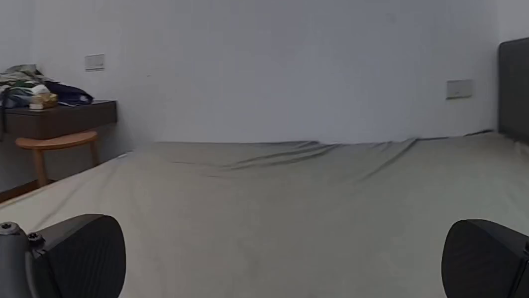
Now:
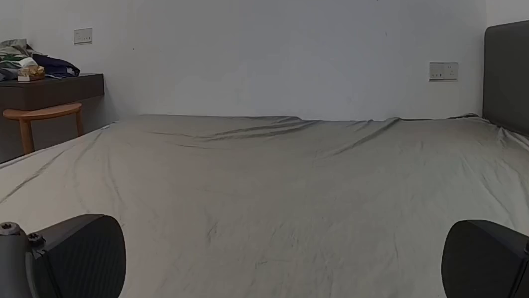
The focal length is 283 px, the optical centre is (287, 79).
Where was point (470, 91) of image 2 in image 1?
[486, 107]
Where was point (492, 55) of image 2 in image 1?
[507, 70]
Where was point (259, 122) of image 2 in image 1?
[278, 147]
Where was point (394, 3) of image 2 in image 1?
[408, 24]
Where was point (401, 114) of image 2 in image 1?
[420, 134]
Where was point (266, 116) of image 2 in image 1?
[285, 141]
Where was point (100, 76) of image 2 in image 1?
[114, 103]
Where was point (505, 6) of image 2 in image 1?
[517, 21]
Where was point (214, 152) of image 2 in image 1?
[238, 181]
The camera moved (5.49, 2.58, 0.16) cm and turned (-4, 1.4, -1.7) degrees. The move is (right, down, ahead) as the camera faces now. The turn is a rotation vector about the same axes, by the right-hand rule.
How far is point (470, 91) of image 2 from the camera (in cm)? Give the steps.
In image 1: (486, 107)
Lens distortion: too large to triangulate
Depth by eye ≈ 138.4 cm
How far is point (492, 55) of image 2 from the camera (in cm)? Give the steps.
In image 1: (507, 70)
Lens distortion: too large to triangulate
Depth by eye ≈ 123.5 cm
